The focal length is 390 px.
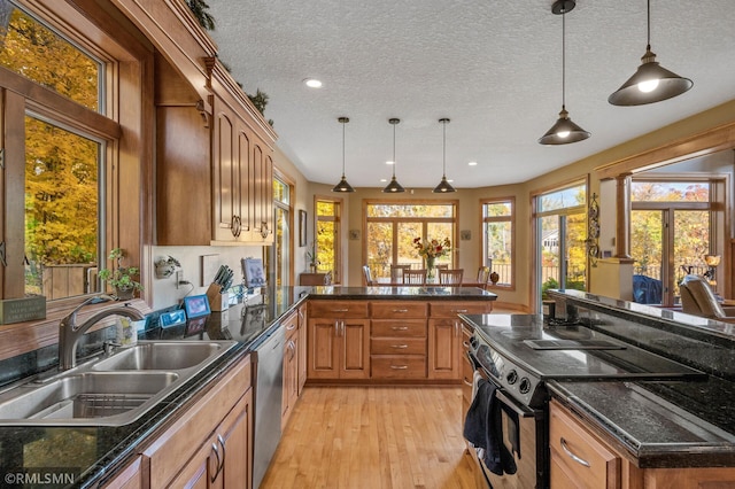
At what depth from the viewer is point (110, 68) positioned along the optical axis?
206 centimetres

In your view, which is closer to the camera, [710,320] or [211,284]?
[710,320]

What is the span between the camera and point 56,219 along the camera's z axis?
1701mm

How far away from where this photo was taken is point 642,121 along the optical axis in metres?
4.24

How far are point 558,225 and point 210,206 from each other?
265 inches

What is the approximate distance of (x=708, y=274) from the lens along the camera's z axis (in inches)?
238

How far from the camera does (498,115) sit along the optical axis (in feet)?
13.1

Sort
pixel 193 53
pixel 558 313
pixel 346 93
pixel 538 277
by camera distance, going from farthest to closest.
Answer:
1. pixel 538 277
2. pixel 346 93
3. pixel 558 313
4. pixel 193 53

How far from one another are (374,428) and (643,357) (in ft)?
6.35

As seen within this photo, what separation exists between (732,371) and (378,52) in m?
2.48

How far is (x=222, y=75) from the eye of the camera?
2199mm

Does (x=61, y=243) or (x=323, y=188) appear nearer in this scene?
(x=61, y=243)

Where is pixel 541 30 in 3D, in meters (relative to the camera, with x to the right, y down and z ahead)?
(1.06, -1.31, 2.38)

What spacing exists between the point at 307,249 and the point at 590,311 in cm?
619

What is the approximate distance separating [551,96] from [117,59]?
10.9 ft

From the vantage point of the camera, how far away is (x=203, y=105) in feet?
6.88

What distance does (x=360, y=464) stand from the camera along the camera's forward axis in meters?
2.47

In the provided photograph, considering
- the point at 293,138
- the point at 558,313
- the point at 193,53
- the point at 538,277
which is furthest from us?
the point at 538,277

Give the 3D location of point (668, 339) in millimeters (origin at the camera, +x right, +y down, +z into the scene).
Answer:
(1233, 388, 1597)

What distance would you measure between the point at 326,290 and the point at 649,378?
294 centimetres

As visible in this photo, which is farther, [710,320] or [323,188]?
[323,188]

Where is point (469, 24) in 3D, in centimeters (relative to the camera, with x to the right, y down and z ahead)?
(60, -131, 232)

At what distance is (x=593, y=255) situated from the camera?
5.82 meters
